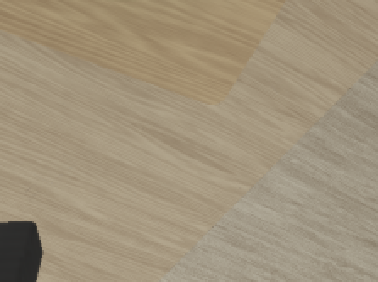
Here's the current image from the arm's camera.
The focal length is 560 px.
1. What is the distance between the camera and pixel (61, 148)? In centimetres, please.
55.3 centimetres
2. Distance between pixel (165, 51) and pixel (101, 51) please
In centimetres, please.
5.6 centimetres
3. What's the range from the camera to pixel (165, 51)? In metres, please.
0.488 metres
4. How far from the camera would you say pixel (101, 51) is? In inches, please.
19.1 inches
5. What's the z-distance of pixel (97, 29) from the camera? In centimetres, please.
47.1 centimetres
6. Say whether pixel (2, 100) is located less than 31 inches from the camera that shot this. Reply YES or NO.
YES
